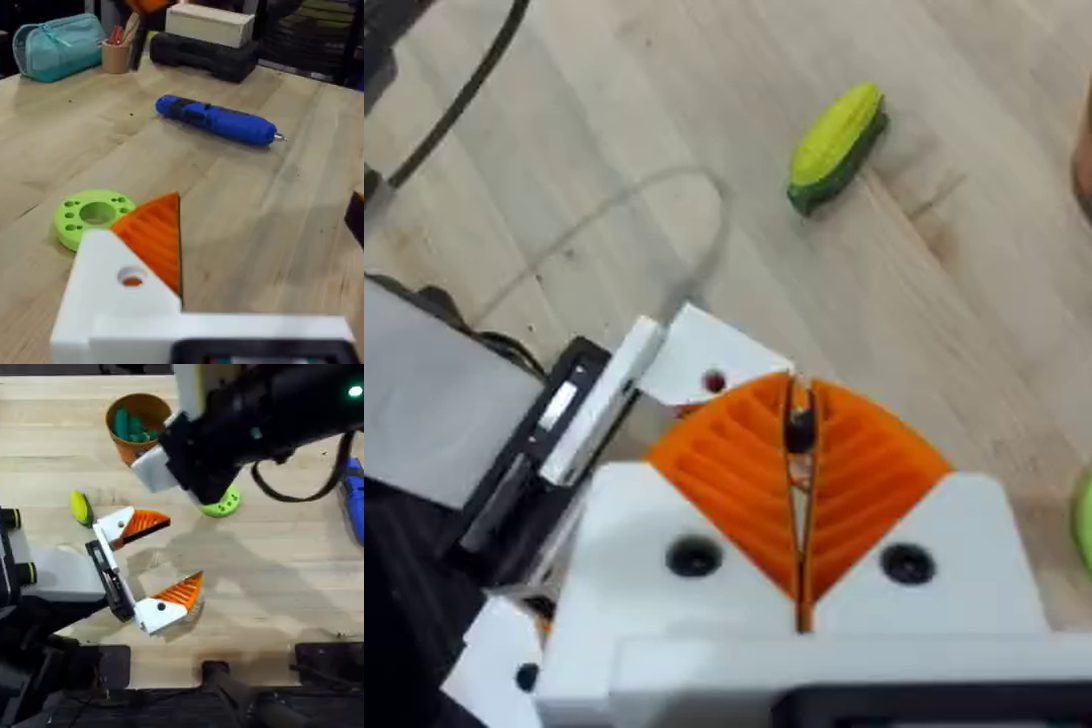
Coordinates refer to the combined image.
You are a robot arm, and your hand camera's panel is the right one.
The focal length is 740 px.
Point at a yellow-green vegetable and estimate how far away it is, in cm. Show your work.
Position in the image: (836, 140)
Edges: (795, 207), (875, 85)
Apparent span = √((875 - 795)² + (207 - 85)²) = 146 px
Actual span ≈ 8.9 cm
Distance = focal length · actual span / apparent span = 740 · 8.9 / 146 = 45.1 cm
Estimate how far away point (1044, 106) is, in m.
0.463
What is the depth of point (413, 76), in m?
0.558
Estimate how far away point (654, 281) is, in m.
0.491
